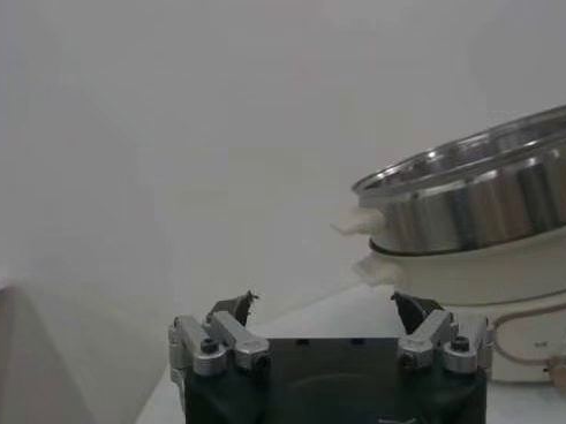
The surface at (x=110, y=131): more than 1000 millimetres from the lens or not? No.
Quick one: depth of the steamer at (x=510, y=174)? 282 millimetres.
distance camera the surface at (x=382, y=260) 405 millimetres.
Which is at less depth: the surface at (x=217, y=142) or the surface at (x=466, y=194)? The surface at (x=466, y=194).
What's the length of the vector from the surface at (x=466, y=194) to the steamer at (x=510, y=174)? 35 millimetres.
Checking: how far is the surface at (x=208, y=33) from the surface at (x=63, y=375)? 729 millimetres.
